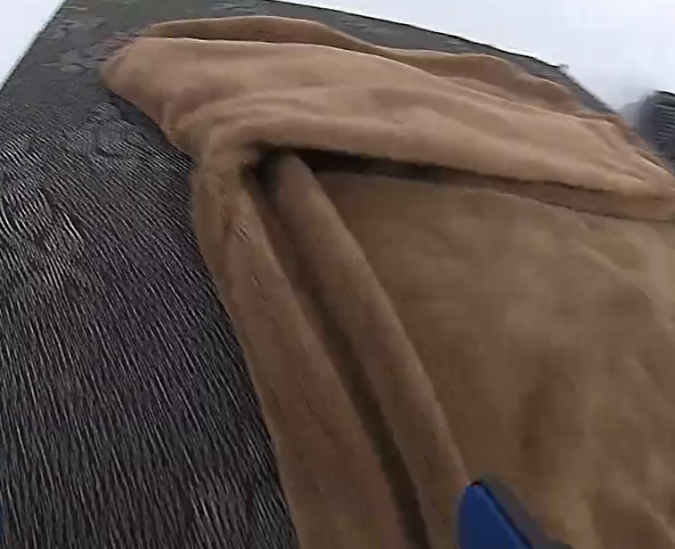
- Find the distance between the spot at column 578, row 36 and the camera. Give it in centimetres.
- ~84.4cm
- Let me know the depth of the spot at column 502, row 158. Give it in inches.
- ~12.8in
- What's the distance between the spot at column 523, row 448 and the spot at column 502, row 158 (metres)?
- ~0.199m
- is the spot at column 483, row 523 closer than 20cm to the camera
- Yes
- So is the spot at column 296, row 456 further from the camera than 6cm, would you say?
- Yes
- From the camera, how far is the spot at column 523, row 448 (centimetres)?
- ~18.0cm
